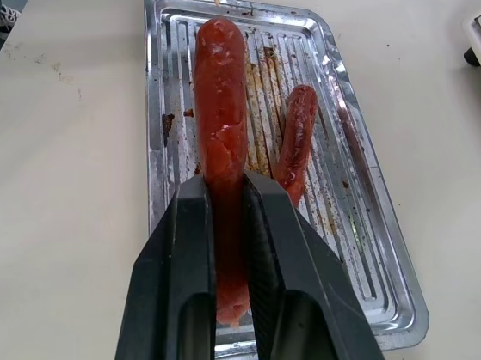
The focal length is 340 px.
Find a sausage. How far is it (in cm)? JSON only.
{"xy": [223, 135], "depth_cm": 9.0}
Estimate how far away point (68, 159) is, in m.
0.18
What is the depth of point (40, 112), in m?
0.19
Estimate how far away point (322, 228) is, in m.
0.20
